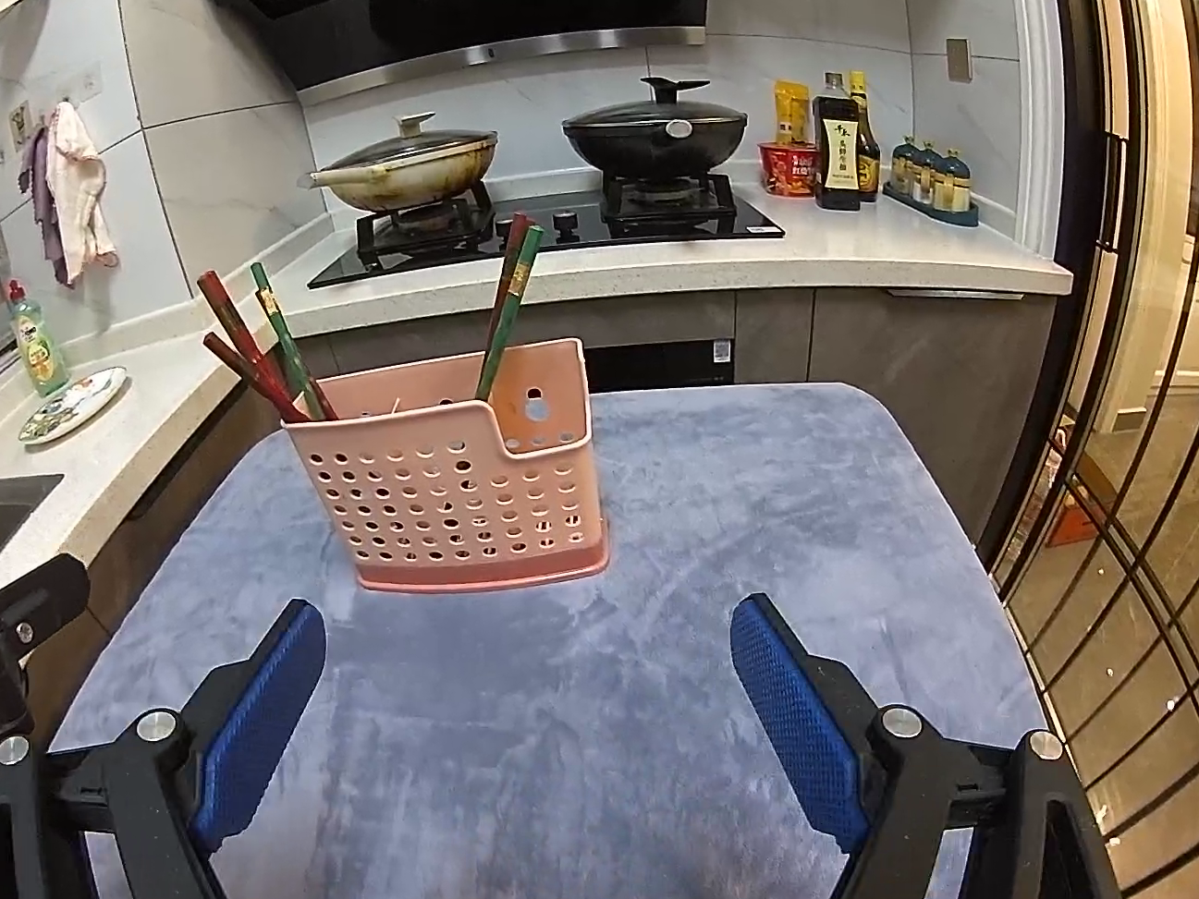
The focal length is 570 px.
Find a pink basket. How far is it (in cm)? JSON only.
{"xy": [440, 490], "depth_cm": 34.5}
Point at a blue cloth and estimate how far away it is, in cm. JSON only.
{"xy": [527, 811], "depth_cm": 25.4}
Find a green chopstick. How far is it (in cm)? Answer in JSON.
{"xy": [532, 236], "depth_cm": 28.5}
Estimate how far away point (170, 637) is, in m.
0.39
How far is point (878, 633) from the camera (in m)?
0.29
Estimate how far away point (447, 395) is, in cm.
37.5
